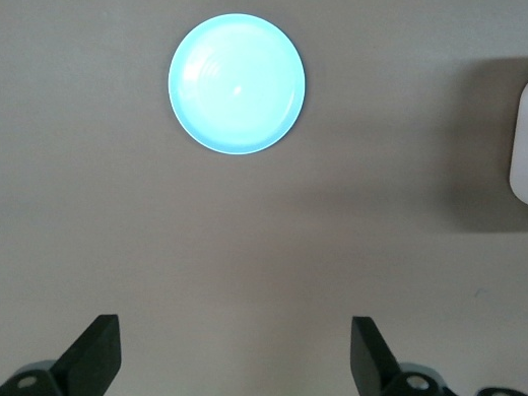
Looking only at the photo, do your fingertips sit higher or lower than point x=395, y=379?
higher
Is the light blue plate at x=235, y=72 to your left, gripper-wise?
yep
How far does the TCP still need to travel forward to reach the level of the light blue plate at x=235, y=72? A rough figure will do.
40 centimeters
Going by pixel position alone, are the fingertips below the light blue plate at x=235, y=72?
yep
